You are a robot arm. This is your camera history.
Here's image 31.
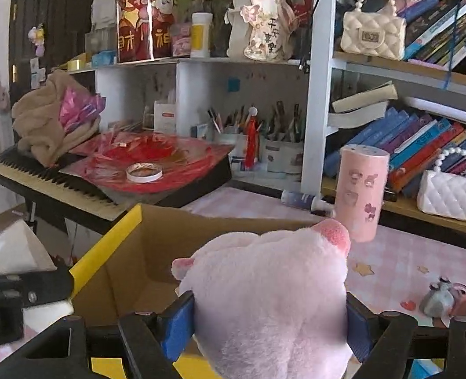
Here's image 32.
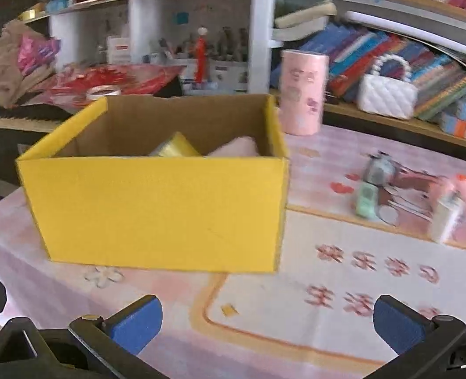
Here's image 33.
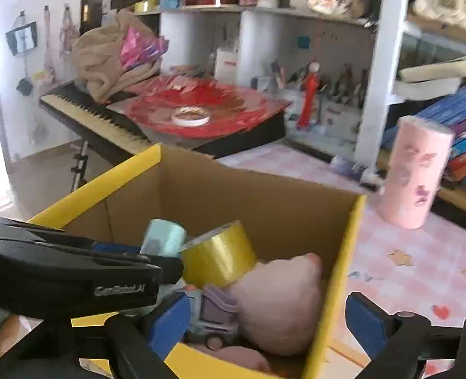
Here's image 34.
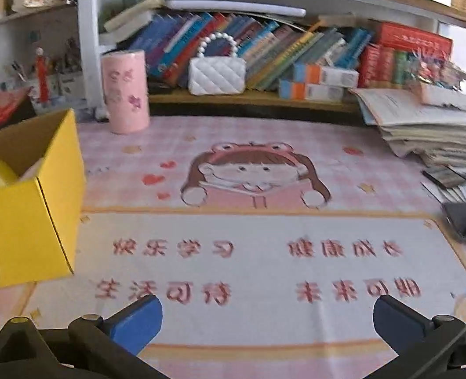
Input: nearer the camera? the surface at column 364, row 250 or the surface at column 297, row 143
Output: the surface at column 364, row 250
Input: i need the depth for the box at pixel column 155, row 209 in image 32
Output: 271 millimetres
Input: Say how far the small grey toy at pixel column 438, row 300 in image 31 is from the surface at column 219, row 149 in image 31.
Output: 607 millimetres
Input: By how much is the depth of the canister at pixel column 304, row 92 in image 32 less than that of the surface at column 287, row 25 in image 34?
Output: 112 millimetres
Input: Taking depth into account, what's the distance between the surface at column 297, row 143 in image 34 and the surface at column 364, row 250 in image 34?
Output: 301 millimetres
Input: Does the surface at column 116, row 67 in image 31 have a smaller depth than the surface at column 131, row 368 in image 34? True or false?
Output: false
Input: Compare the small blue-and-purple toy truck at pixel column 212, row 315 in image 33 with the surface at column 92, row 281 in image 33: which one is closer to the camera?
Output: the surface at column 92, row 281 in image 33
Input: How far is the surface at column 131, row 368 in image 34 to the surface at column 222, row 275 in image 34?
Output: 266 millimetres
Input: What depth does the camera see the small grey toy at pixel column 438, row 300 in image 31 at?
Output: 353 millimetres
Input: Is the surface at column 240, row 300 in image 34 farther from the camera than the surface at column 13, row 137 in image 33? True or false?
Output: false
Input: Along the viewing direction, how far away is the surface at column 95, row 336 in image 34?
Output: 77 millimetres
